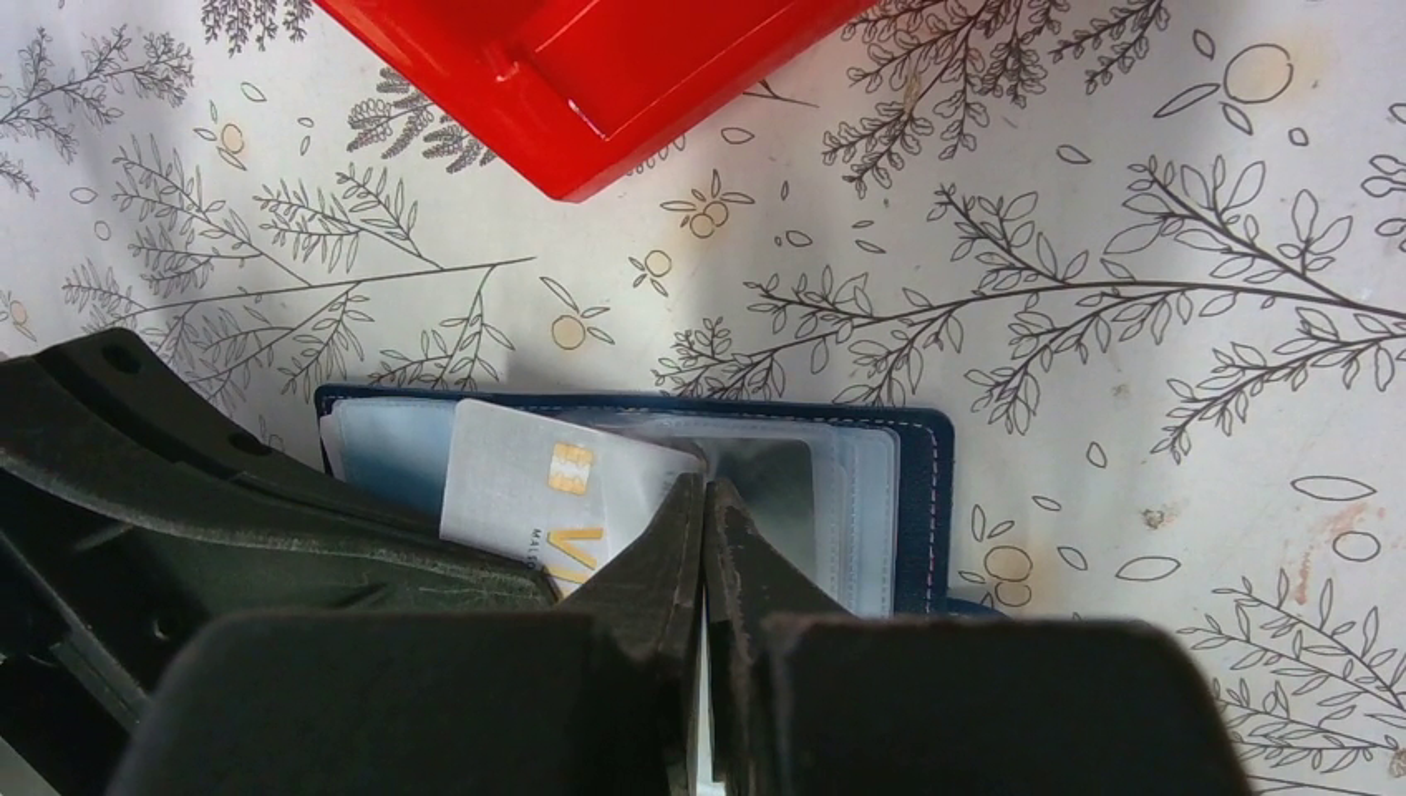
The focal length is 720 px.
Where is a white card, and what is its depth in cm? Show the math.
Pixel: (559, 485)
Endpoints: (546, 573), (583, 426)
Apparent size = √((583 − 546)² + (573 − 426)²) = 152 px
Real size ≈ 3.6 cm
Distance = focal length × real size / apparent size = 720 × 3.6 / 152 = 17.1 cm
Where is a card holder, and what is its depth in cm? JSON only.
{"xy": [906, 576], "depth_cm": 15.1}
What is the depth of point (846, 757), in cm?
3.0
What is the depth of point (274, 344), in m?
0.197
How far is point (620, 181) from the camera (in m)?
0.152
